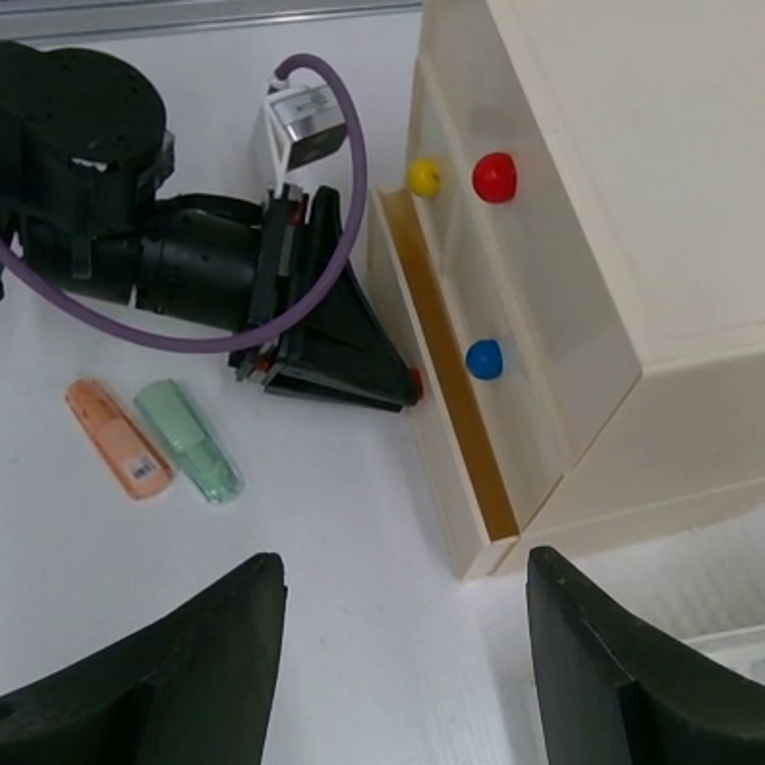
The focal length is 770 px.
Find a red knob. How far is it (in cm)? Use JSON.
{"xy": [495, 178], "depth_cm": 28.8}
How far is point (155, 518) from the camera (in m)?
0.43
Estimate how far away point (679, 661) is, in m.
0.09
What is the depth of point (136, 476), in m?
0.42
